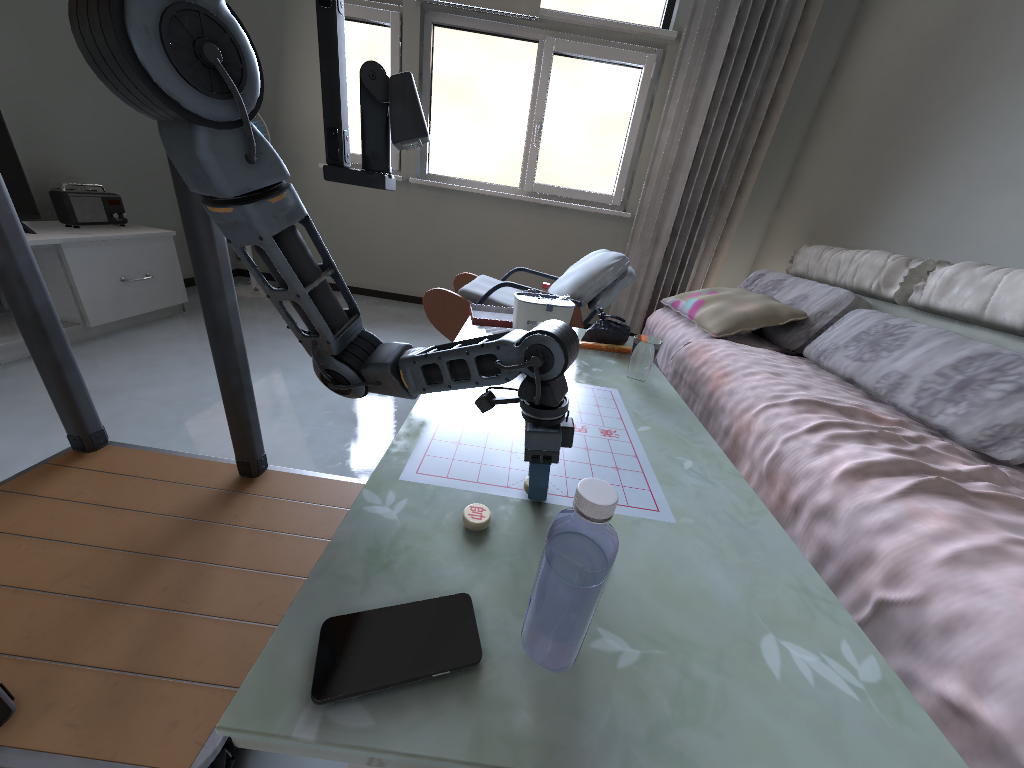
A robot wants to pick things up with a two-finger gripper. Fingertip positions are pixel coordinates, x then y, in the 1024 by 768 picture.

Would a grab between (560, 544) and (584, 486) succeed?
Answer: Yes

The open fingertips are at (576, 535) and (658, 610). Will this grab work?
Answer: No

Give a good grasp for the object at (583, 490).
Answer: [[558, 506], [621, 532]]

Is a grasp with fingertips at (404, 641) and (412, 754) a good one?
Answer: No

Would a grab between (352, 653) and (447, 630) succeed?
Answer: No

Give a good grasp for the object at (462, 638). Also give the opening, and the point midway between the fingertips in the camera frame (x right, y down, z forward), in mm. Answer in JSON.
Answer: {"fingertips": [[400, 598], [402, 695]], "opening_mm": 90, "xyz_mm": [-110, 256, 363]}

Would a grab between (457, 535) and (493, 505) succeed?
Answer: No

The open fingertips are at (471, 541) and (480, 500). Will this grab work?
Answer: No

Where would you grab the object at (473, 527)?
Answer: [[458, 504], [495, 536]]

